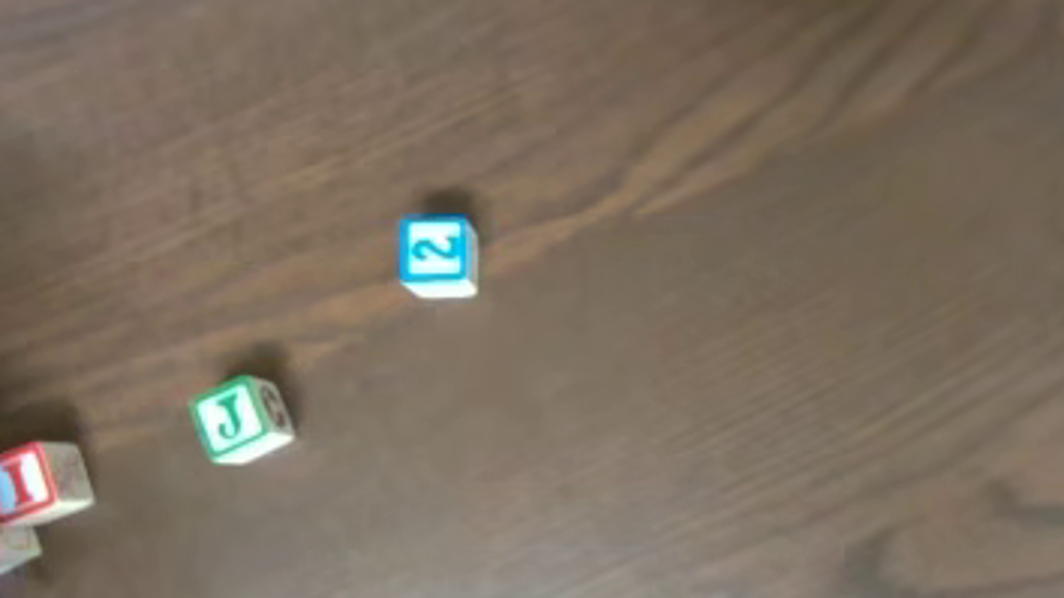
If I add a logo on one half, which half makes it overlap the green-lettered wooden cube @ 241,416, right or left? left
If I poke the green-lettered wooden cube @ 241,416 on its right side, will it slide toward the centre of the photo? no
